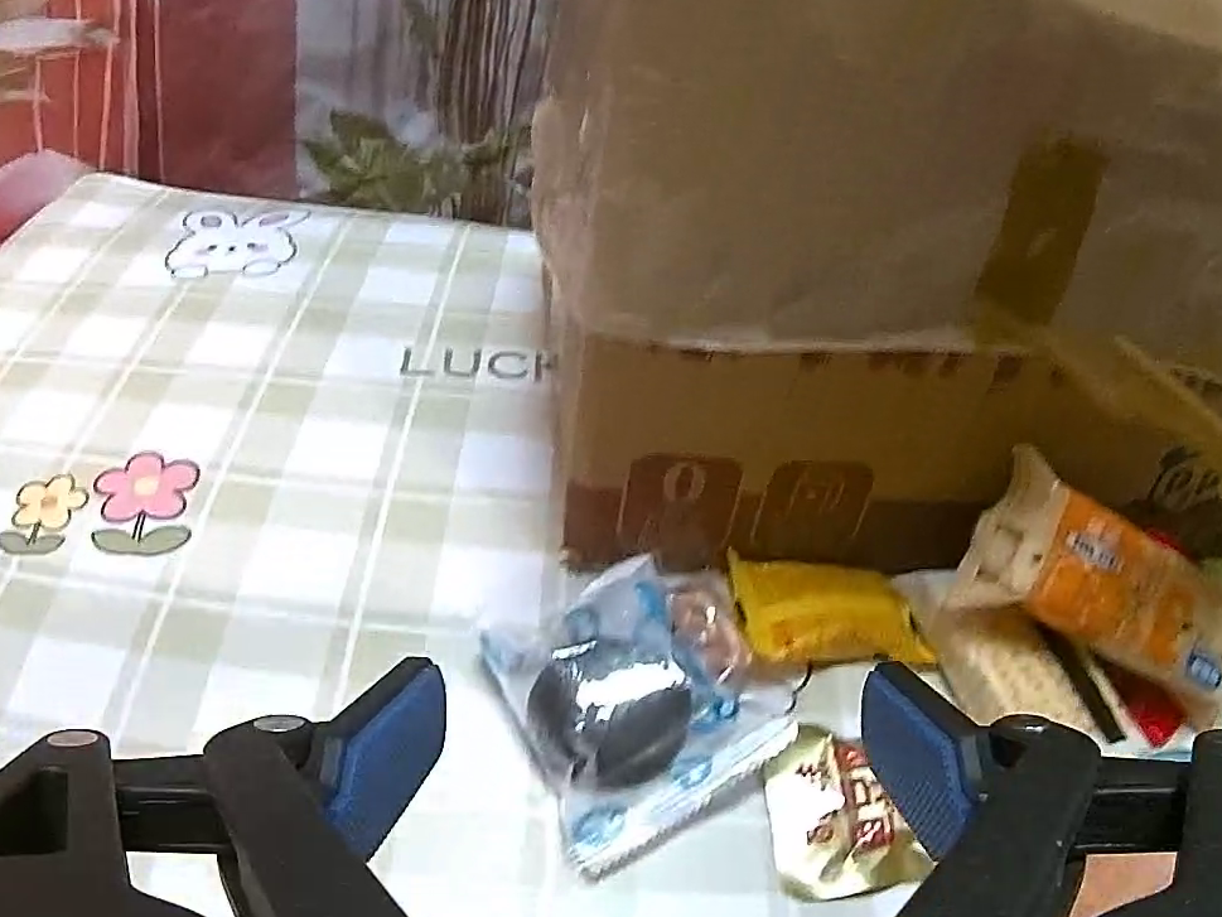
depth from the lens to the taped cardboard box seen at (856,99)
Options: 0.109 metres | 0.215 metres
0.215 metres
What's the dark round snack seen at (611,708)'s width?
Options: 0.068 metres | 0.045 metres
0.045 metres
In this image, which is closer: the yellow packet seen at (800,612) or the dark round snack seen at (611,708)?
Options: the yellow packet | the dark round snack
the dark round snack
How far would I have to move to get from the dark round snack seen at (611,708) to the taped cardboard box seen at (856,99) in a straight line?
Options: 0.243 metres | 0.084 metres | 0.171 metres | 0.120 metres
0.171 metres
